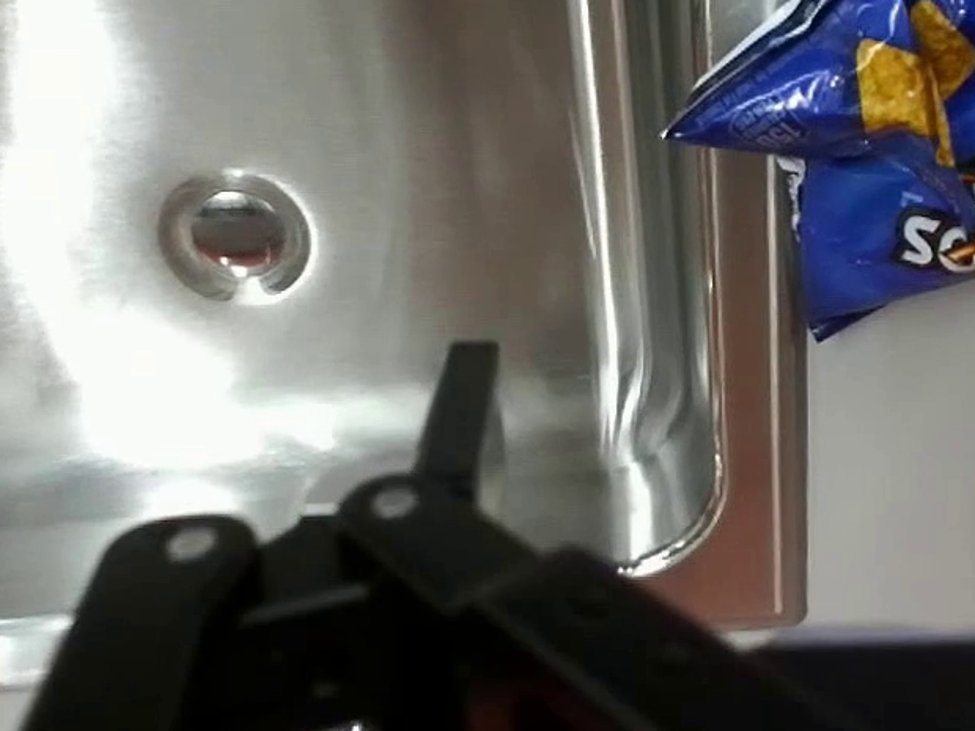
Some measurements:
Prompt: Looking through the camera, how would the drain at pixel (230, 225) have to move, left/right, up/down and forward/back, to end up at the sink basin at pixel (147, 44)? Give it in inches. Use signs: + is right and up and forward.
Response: (-0.9, +2.9, -1.4)

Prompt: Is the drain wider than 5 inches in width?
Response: no

